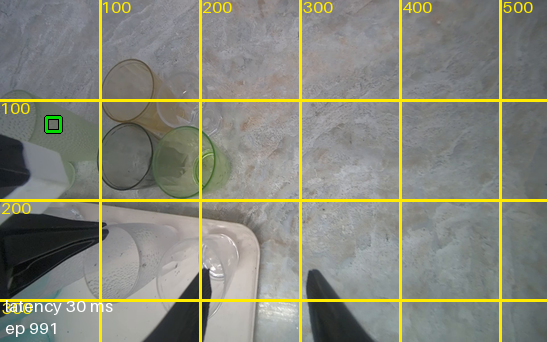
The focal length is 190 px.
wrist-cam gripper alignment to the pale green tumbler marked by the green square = left 25.7 centimetres, then up 2.8 centimetres
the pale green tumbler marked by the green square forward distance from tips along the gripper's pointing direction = 18.3 centimetres
